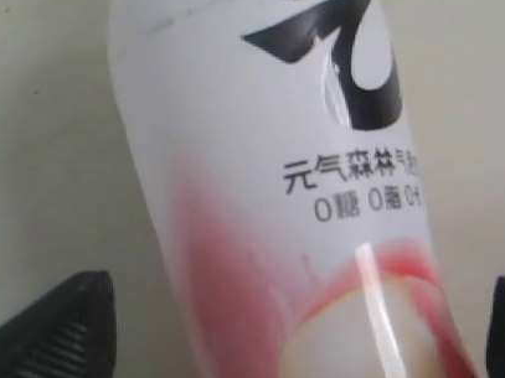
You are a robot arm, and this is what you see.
Break down the path from the hand to the pink-labelled bottle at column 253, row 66 into its three gripper-frame parts. Reply in plain English.

1.1cm left, 4.8cm up and 1.1cm forward in the gripper frame.

